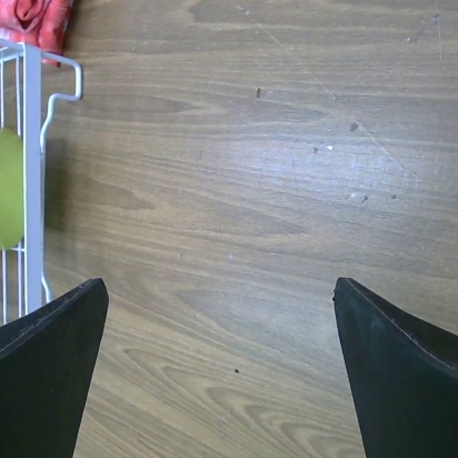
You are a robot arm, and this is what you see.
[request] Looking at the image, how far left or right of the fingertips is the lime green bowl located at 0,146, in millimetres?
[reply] 187 millimetres left, roughly.
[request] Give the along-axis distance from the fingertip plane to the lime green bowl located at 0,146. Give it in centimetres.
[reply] 20 centimetres ahead.
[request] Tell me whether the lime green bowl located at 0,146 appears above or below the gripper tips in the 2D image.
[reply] The lime green bowl located at 0,146 appears above the gripper tips in the 2D image.
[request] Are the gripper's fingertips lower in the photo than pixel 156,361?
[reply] No.
